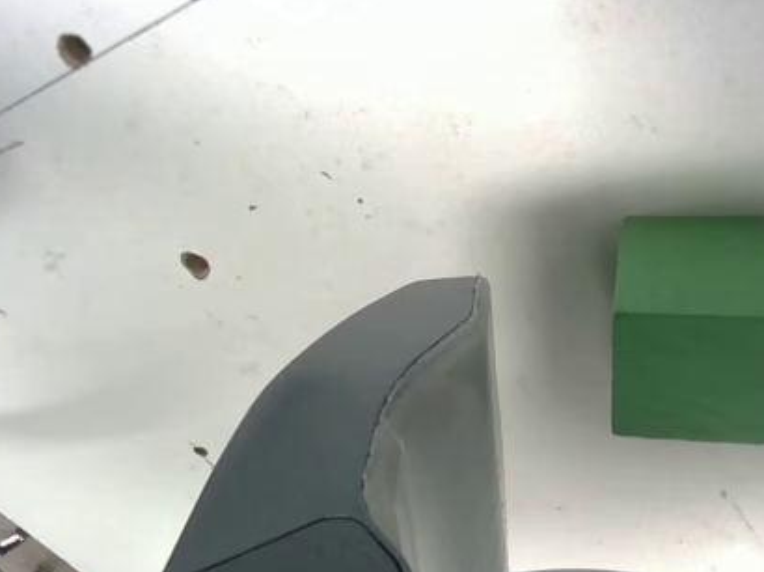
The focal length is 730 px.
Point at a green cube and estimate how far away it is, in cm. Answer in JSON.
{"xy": [707, 299], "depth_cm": 15.8}
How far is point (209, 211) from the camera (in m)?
0.211
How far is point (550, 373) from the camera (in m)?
0.228
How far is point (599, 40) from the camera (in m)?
0.158
